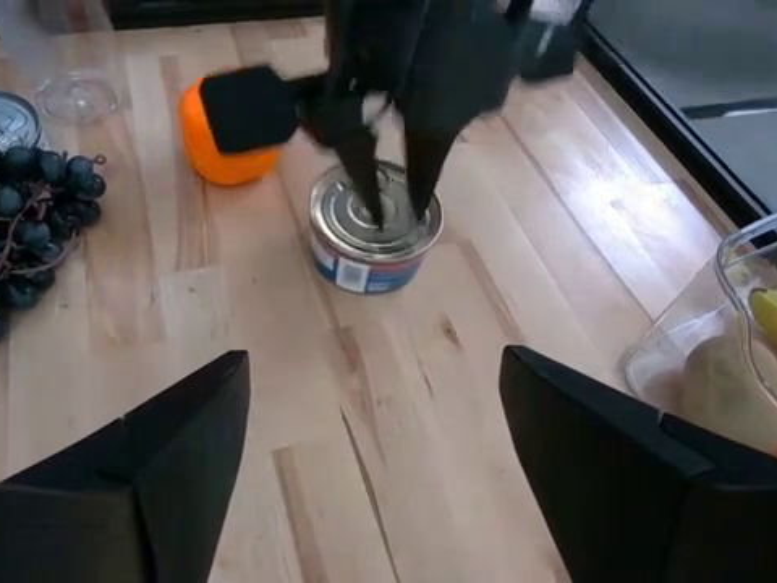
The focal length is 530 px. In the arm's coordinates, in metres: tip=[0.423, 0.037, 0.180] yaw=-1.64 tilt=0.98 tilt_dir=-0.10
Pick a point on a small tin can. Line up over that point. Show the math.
Small tin can: pixel (366, 256)
Spot straight below the gripper: (339, 543)
Error right in the image ≈ 0.013 m
Error up in the image ≈ 0.145 m
Image right, in the arm's axes = (cos(yaw), sin(yaw)) = (cos(-1.64), sin(-1.64)) = (-0.069, -0.998)
Image up, in the arm's axes = (-sin(yaw), cos(yaw)) = (0.998, -0.069)
Move = error right · image right + error up · image up = 0.013 · (-0.069, -0.998) + 0.145 · (0.998, -0.069) = (0.144, -0.023) m
Target = tip + move = (0.423, 0.037) + (0.144, -0.023) = (0.567, 0.014) m
Length of the move = √(0.144² + (-0.023)²) = 0.146 m
Lined up before the move (within 0.02 m)? 0.146 ≥ 0.02, so no
